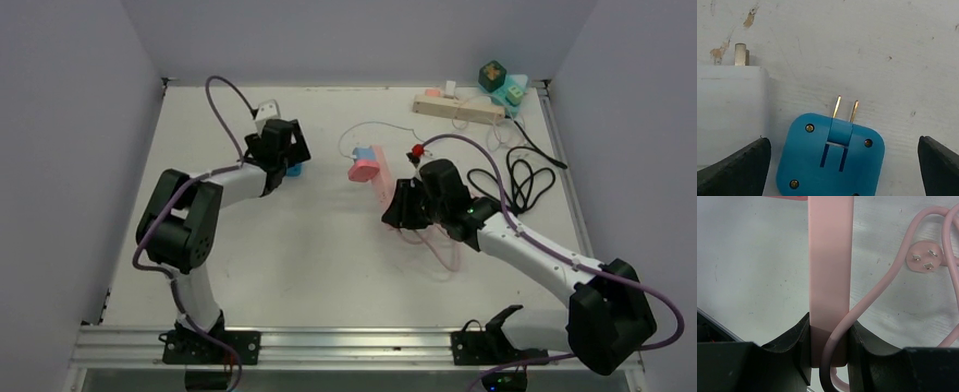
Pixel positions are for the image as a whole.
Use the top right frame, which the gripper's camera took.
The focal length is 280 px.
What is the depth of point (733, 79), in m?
0.156
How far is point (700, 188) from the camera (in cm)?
8.5
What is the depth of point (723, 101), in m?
0.153
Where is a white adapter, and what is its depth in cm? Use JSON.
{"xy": [714, 113], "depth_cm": 15.1}
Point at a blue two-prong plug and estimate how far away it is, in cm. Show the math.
Location: (831, 161)
Edges: (785, 141), (881, 164)
Size in the image = sqrt((881 - 785)^2 + (164 - 141)^2) = 99 px
Actual size ≈ 6.4 cm
Depth = focal length * actual size / size in the image = 280 * 6.4 / 99 = 18.1 cm
